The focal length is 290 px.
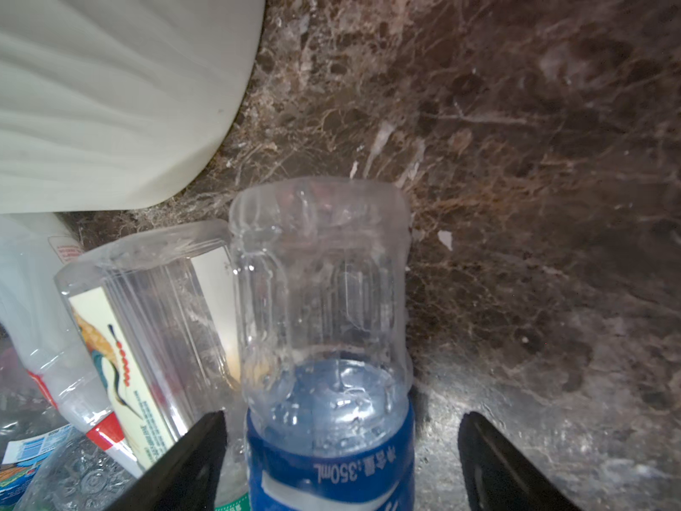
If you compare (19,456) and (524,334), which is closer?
(524,334)

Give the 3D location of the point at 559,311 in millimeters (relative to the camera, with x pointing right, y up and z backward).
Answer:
(82, -20, -107)

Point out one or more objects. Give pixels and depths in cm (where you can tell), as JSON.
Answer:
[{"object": "bin wall", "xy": [67, 96], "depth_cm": 9.2}, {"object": "clear blue-labelled bottle", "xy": [324, 310]}]

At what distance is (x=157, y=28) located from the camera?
0.331 feet

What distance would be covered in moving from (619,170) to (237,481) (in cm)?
18.6

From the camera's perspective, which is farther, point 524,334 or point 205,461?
point 524,334

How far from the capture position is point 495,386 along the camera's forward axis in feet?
0.386

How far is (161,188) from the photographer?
0.157m

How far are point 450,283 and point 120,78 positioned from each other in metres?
0.141

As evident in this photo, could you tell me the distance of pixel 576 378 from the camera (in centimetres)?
10.7

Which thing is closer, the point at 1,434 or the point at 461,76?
the point at 461,76

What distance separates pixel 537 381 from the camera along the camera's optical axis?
11.2 centimetres

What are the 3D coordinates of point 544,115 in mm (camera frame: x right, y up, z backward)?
(72, 46, -103)

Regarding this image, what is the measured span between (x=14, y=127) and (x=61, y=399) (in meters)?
0.133

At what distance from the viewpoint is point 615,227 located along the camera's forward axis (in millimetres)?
98

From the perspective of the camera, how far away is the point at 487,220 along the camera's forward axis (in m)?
0.113

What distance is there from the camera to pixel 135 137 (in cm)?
11.8

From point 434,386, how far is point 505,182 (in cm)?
8.5
